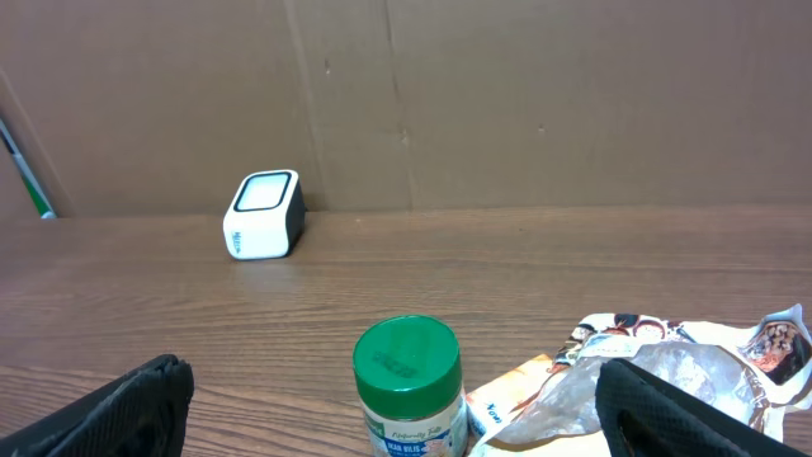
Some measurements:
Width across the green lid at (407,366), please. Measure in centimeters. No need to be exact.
6 cm
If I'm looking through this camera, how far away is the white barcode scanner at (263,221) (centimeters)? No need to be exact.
55 cm
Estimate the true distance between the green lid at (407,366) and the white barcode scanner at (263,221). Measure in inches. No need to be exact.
15 in
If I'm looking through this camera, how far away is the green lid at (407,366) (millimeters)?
241 mm
